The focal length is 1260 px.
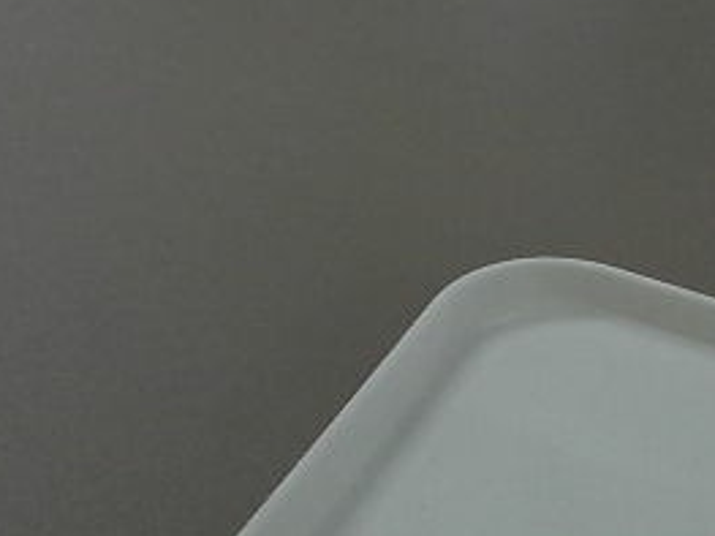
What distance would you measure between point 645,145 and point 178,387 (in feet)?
0.567

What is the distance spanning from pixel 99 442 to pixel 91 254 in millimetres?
70

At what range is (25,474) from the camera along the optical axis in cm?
27.9

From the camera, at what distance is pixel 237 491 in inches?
10.81

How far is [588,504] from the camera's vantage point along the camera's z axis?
0.871 ft

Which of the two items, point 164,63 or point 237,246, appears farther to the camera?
point 164,63

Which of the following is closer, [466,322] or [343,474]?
[343,474]

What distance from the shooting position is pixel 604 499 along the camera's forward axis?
267 millimetres

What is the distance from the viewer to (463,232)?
0.352 metres

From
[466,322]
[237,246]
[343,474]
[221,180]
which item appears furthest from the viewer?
[221,180]

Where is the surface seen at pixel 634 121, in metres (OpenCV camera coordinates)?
(0.091, -0.048, 0.405)

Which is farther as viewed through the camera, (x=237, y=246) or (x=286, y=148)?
(x=286, y=148)

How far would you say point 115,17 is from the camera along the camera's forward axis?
0.456 meters

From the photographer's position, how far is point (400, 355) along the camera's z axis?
292mm

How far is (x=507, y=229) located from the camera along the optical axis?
0.353 m

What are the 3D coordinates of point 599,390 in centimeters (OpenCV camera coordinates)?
(5.6, 2.9, 29.4)

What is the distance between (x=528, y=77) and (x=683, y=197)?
0.274 feet

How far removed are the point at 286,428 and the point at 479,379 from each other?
45 millimetres

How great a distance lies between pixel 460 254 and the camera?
0.343 m

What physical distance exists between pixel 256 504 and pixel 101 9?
0.811ft

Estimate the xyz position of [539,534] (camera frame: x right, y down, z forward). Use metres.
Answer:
(0.037, 0.054, 0.259)

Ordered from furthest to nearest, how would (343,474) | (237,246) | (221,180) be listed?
1. (221,180)
2. (237,246)
3. (343,474)
